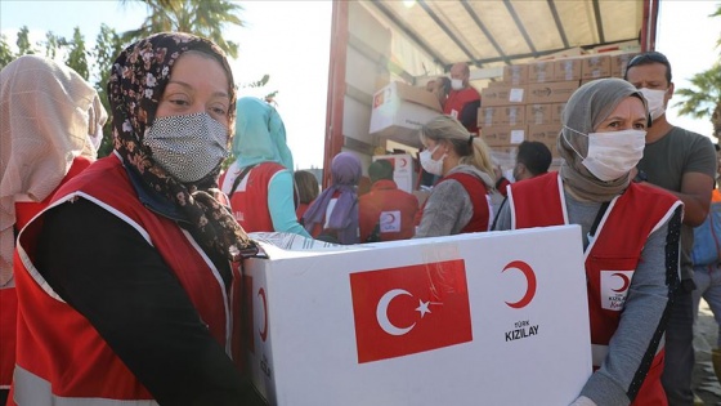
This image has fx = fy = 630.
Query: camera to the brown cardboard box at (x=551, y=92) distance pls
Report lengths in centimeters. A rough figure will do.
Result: 471 cm
